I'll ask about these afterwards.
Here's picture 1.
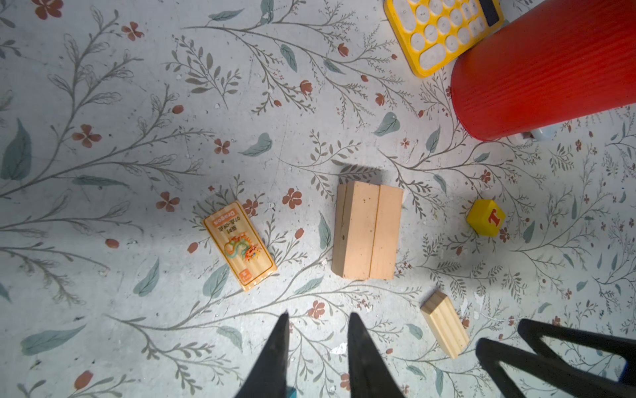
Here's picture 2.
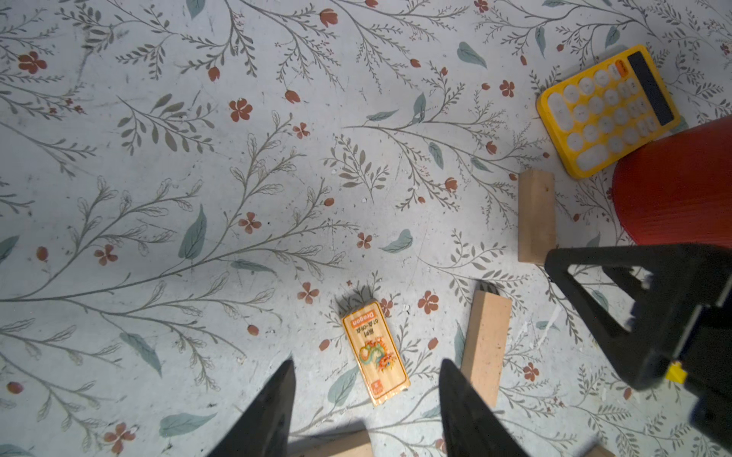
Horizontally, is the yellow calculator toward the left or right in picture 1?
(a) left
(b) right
b
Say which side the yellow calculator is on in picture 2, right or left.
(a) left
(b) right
b
